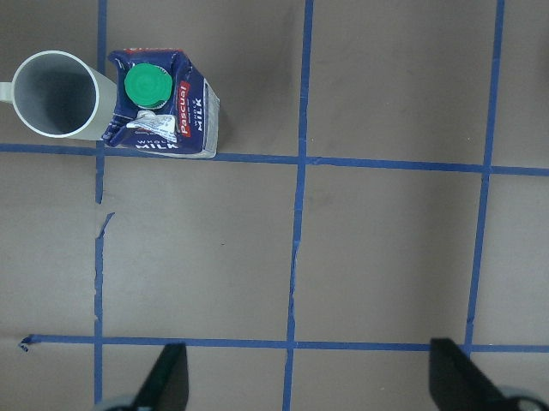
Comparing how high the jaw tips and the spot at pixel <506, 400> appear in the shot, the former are higher.
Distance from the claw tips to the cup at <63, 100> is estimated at 44.7cm.
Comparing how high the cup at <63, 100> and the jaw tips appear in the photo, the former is higher.
